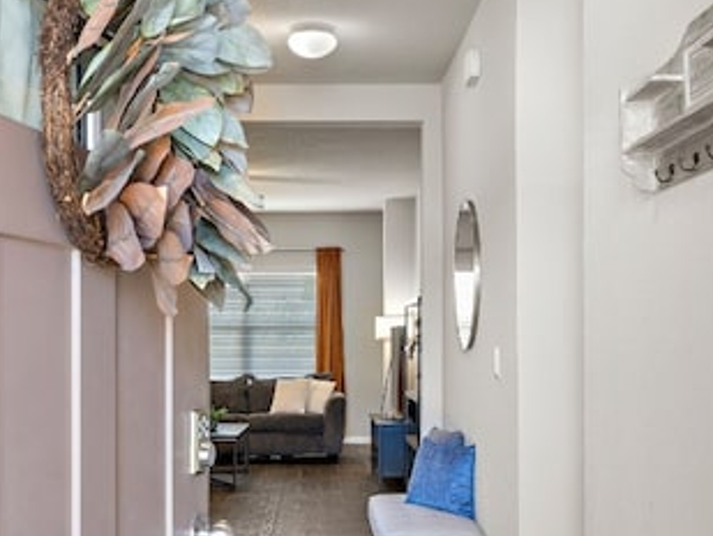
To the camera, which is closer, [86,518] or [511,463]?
[86,518]

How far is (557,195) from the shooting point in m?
3.41

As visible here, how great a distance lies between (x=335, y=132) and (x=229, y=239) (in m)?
5.22

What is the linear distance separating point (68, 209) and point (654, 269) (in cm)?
125

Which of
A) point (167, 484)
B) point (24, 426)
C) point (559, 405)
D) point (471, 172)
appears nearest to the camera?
point (24, 426)

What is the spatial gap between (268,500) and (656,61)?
5575 mm

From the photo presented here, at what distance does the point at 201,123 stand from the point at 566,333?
7.87ft

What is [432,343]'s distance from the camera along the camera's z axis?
19.1 ft

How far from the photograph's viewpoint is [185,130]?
1208 mm

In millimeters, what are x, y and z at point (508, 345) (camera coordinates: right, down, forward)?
(568, 293, 3518)

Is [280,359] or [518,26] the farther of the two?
[280,359]

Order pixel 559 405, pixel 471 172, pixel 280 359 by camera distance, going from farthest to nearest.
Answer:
pixel 280 359 > pixel 471 172 > pixel 559 405

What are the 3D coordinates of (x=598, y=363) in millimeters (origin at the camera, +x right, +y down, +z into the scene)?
(590, 236, 2298)

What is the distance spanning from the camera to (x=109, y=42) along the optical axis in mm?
1189

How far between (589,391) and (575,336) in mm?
1020

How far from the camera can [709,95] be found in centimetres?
156

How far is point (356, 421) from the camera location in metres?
10.5

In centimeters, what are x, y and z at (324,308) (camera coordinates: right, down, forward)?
(-37, 46, 1047)

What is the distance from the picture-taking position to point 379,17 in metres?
4.50

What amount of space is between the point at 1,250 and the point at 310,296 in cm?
958

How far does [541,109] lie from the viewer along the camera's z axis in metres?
3.43

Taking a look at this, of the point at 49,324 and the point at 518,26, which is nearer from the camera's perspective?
the point at 49,324

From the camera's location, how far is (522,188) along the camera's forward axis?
134 inches
